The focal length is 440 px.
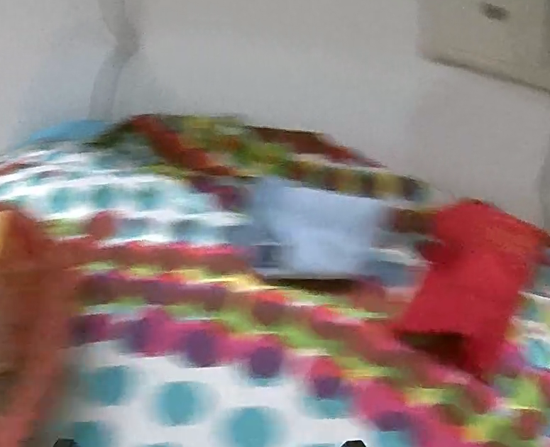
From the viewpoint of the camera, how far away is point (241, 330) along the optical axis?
0.715 feet

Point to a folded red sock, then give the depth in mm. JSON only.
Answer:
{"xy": [473, 285], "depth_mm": 203}

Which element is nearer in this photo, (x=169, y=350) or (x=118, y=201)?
(x=169, y=350)

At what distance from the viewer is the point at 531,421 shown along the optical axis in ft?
0.56

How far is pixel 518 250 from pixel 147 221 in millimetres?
244

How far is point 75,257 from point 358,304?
0.595ft

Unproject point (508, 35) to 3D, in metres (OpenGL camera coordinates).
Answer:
(0.159, 0.136, -0.247)

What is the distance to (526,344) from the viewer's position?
0.706 ft

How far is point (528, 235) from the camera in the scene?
224mm

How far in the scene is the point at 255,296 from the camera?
0.792ft

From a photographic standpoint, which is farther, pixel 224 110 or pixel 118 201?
pixel 224 110

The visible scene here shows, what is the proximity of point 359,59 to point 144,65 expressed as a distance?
19.2cm

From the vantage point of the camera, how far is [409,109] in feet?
1.02

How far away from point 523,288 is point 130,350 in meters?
0.21

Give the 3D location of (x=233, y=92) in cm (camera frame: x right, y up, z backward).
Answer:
(-3.2, 11.3, -36.0)

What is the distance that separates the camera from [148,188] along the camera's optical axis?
328 millimetres

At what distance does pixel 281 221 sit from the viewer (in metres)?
0.25

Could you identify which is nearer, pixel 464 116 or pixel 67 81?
pixel 464 116
